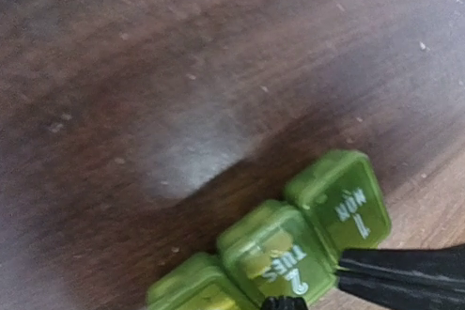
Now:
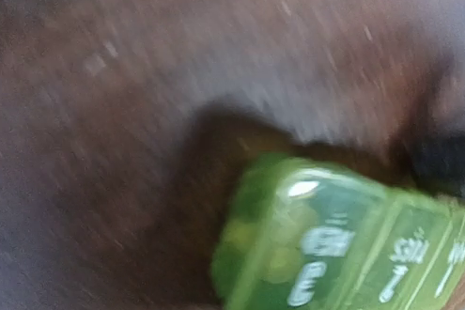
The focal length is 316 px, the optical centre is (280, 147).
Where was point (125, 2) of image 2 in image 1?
[74, 83]
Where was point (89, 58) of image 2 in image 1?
[52, 124]
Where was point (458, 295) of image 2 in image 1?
hidden
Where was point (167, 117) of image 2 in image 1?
[108, 165]
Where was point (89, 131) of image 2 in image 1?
[55, 174]
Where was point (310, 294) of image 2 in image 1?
moved
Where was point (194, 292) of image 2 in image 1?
[138, 297]
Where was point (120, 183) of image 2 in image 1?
[78, 212]
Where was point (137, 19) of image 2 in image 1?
[83, 95]
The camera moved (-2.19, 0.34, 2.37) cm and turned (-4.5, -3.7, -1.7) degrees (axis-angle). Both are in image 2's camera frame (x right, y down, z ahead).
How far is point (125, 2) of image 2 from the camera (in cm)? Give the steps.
Match in image 1: (74, 83)
Lens distortion: too large to triangulate
Estimated depth ≈ 5.5 cm
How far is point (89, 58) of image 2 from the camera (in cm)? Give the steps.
Match in image 1: (52, 124)
Lens distortion: too large to triangulate
Estimated depth ≈ 5.5 cm
